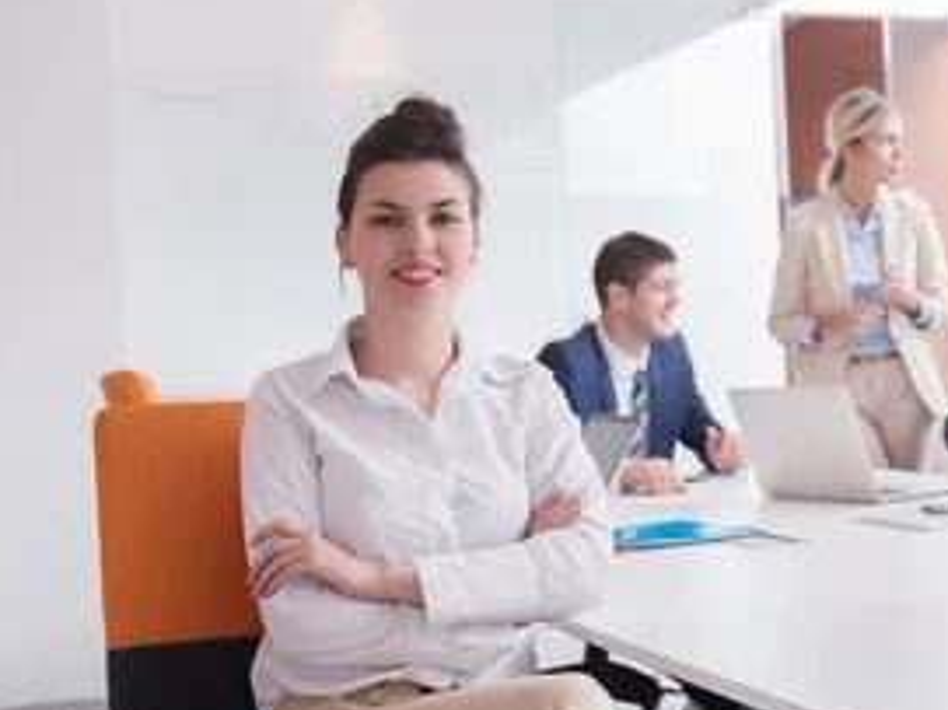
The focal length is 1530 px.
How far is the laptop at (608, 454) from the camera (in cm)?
362.9
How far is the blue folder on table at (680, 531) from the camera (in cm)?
294.3
